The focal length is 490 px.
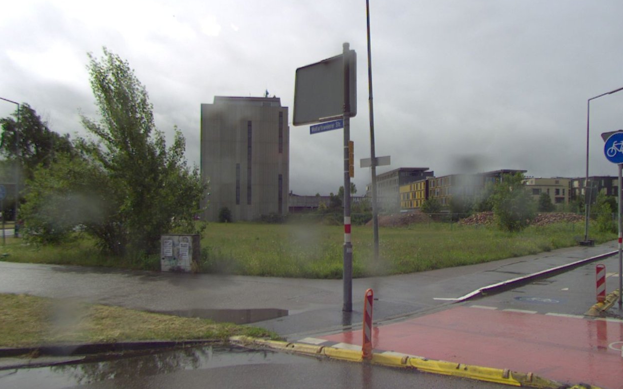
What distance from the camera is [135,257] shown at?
48.5 ft

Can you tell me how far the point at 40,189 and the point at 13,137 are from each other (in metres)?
27.8

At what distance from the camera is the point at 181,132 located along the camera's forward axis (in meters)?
15.9

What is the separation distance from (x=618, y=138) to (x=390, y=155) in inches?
230

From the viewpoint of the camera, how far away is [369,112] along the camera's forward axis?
567 inches

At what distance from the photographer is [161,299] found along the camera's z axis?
9.40 m

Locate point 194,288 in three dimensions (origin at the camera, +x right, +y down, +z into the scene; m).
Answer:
(-2.54, 1.98, 10.72)

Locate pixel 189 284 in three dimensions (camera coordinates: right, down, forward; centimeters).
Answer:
(-281, 201, 1132)

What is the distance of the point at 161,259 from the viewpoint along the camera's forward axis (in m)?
13.7

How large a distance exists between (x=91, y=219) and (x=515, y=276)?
12.2 m

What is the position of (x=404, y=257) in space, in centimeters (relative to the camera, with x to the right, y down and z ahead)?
(289, 187, 1512)

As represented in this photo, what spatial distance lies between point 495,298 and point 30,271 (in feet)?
40.5

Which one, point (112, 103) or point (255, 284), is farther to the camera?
point (112, 103)

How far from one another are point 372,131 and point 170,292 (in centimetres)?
719

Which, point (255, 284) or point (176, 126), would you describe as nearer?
point (255, 284)

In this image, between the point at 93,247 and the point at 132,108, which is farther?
the point at 93,247

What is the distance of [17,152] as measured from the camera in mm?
38843

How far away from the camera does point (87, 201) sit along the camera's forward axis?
15.6 metres

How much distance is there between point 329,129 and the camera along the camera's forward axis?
888 cm

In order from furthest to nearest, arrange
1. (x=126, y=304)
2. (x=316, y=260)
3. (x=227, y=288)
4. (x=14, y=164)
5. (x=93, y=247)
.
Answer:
(x=14, y=164) → (x=93, y=247) → (x=316, y=260) → (x=227, y=288) → (x=126, y=304)

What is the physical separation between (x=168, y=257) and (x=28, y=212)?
6.74 metres

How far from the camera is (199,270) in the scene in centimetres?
1321

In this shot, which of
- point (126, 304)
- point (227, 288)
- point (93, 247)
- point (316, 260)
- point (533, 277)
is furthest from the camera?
point (93, 247)
